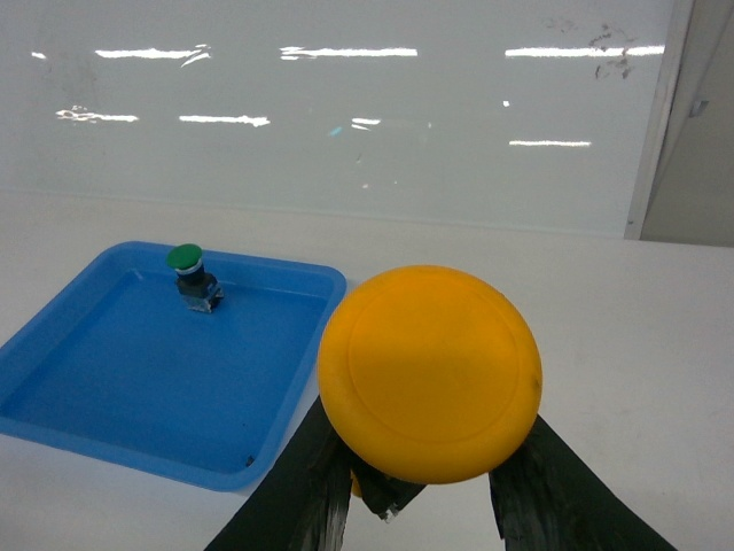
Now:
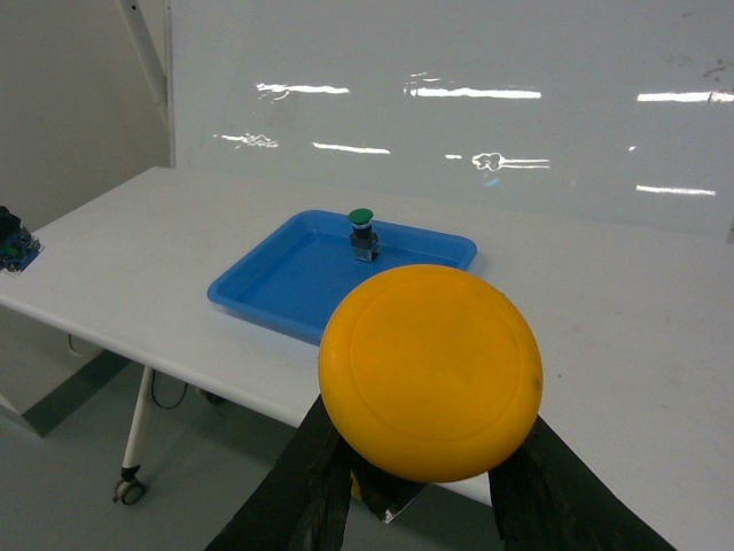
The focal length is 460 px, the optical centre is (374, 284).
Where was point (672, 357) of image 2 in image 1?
[592, 409]
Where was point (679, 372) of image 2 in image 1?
[603, 431]
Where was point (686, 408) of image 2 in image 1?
[618, 485]
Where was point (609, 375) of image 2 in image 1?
hidden
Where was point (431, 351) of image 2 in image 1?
moved
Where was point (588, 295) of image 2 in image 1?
hidden
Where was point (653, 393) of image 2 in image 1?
hidden
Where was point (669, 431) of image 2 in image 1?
hidden
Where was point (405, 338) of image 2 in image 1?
moved
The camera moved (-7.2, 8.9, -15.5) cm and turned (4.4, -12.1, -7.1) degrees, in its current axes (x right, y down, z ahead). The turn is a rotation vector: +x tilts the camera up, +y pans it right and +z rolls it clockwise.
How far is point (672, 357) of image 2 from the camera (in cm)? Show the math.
Match in image 1: (592, 409)
Lens distortion: small
With the camera's turn undone = (592, 409) rotated by (-4.4, 12.1, 7.1) degrees = (711, 505)
Disparity in y = 505 - 357 = 148 px
Pixels from centre = 505 - 284 = 221 px
Depth = (focal length × move down - pixels from centre × move ahead) / disparity = (460 × 8.9 - 221 × (-15.5)) / 148 = (4094 - (-3425.5)) / 148 = 7519.5 / 148 = 50.8 cm
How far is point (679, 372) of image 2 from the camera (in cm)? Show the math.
Match in image 1: (603, 431)
Lens distortion: small
With the camera's turn undone = (603, 431) rotated by (-4.4, 12.1, 7.1) degrees = (724, 535)
Disparity in y = 535 - 372 = 163 px
Pixels from centre = 535 - 284 = 251 px
Depth = (focal length × move down - pixels from centre × move ahead) / disparity = (460 × 8.9 - 251 × (-15.5)) / 163 = (4094 - (-3890.5)) / 163 = 7984.5 / 163 = 49.0 cm
